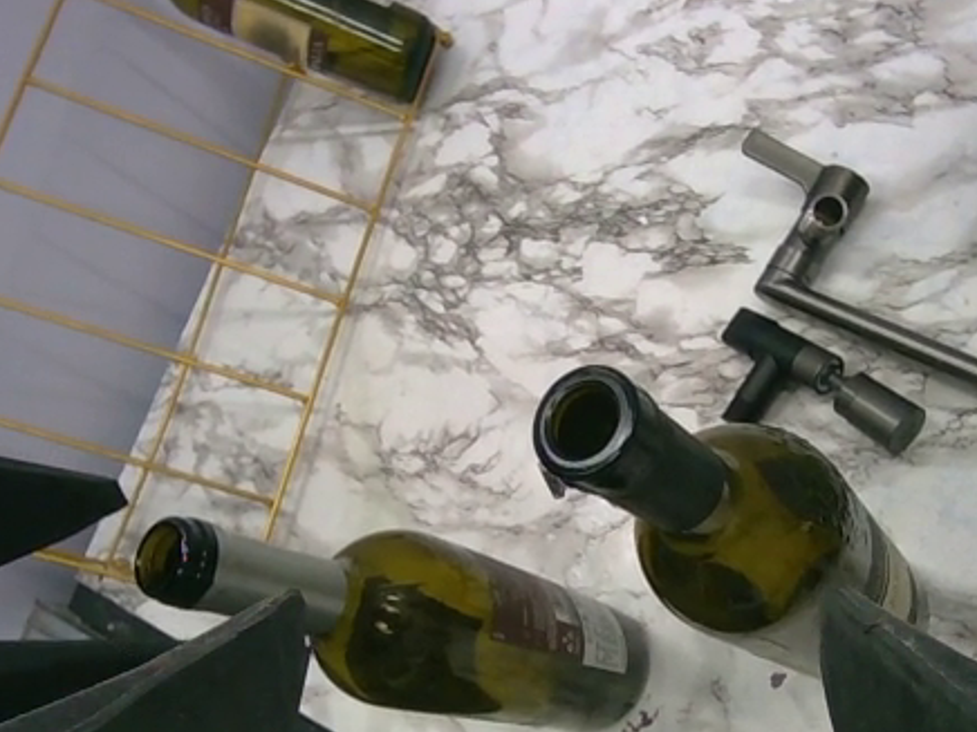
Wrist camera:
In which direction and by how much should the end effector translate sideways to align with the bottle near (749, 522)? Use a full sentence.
Centering the tool tip on the bottle near (749, 522) calls for a sideways translation of 2.1 inches to the right.
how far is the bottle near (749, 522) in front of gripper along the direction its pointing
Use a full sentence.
Looking down the gripper's axis, the fingertips are behind the bottle near (749, 522) by 3.3 inches.
